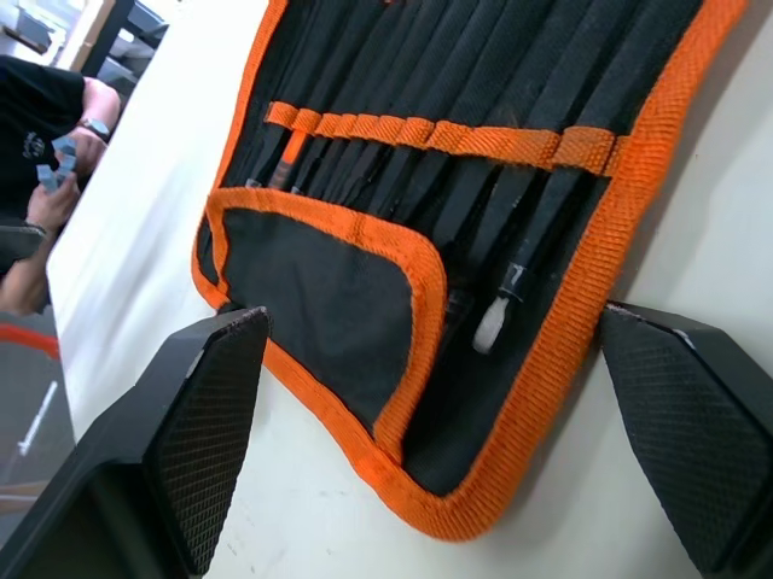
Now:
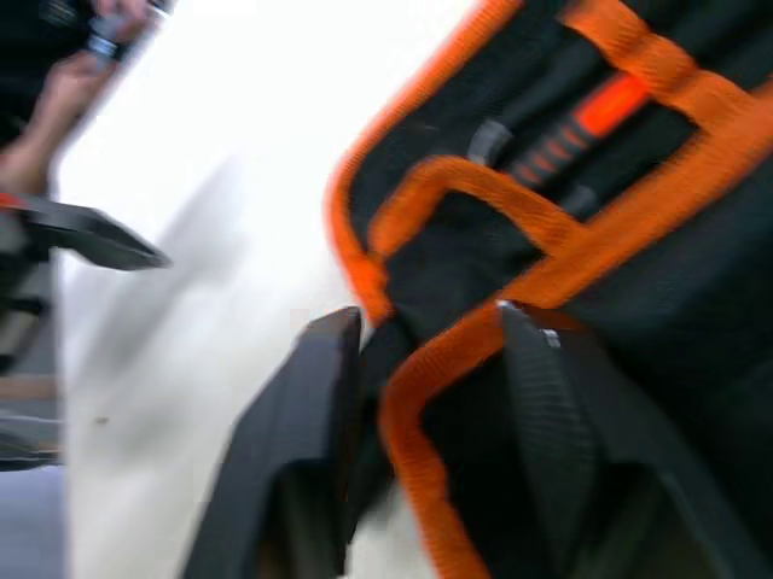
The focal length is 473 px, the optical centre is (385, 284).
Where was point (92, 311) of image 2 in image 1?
[88, 356]
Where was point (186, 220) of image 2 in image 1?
[149, 263]
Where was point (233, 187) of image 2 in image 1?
[178, 228]
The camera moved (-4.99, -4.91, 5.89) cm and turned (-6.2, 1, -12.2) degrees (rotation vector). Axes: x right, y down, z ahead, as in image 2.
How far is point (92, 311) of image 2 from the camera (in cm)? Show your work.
In image 1: (88, 356)
Lens distortion: small
Without the rotation = (88, 356) rotated by (6.2, -1, 12.2) degrees = (74, 240)
Shift in y = 240 - 311 = -71 px
Pixels from centre = 240 - 284 = -44 px
Depth = (focal length * move down - pixels from centre * move ahead) / shift = (473 * (-4.91) - (-44) * 5.89) / (-71) = (-2322.43 - (-259.16)) / (-71) = -2063.27 / (-71) = 29.1 cm
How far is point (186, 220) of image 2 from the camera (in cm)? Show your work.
In image 1: (149, 263)
Lens distortion: small
Without the rotation = (149, 263) rotated by (6.2, -1, 12.2) degrees = (150, 159)
Shift in y = 159 - 220 = -61 px
Pixels from centre = 159 - 284 = -125 px
Depth = (focal length * move down - pixels from centre * move ahead) / shift = (473 * (-4.91) - (-125) * 5.89) / (-61) = (-2322.43 - (-736.25)) / (-61) = -1586.18 / (-61) = 26.0 cm
